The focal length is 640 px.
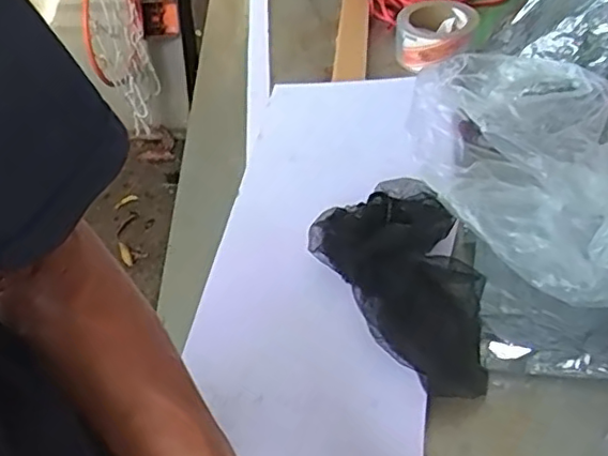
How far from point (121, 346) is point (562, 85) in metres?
0.487

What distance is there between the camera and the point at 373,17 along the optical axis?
2.992 ft

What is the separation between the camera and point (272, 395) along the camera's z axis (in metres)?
0.502

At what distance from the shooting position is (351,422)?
0.473m

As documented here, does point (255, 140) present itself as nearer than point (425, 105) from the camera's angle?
No

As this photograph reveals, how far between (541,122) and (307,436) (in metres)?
0.337

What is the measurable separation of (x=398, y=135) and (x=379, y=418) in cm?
29.7

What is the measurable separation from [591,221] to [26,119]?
0.457 meters

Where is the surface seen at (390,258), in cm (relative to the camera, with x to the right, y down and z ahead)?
(7.4, 2.6, 54.6)

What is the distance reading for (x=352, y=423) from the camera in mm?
472

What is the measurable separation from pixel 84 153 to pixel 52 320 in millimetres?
103

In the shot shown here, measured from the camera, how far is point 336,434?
469 millimetres

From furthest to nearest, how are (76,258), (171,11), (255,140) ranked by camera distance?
(171,11) → (255,140) → (76,258)

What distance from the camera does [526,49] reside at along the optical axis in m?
0.656

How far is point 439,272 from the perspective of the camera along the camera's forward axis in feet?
1.758

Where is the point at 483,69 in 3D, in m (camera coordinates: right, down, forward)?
(0.168, -0.149, 0.600)

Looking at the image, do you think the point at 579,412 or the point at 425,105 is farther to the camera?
the point at 425,105

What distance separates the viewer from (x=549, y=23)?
660mm

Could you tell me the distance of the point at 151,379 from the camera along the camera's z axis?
34.5cm

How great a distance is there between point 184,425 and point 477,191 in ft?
1.166

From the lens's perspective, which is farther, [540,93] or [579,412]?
[540,93]

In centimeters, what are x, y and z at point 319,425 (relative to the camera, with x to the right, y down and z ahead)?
(1.2, 14.7, 47.6)

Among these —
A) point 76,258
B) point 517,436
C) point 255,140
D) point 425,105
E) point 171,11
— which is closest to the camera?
point 76,258
